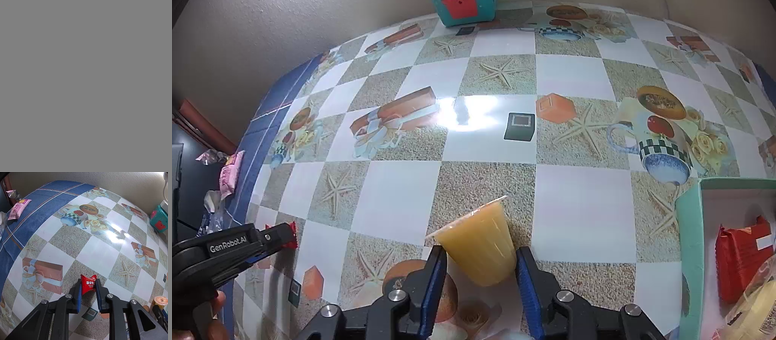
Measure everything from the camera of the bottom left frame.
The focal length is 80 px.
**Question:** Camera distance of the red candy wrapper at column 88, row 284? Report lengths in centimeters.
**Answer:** Roughly 11.4 centimeters.

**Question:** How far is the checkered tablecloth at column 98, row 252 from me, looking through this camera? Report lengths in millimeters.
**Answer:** I'd say 148 millimeters.

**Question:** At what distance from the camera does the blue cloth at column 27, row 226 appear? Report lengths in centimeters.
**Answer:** It's 15.8 centimeters away.

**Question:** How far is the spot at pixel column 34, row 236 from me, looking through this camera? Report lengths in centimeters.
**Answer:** Its depth is about 15.0 centimeters.

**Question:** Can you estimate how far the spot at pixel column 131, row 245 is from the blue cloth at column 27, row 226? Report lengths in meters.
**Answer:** Roughly 0.262 meters in a straight line.

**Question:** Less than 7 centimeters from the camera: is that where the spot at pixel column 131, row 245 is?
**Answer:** no

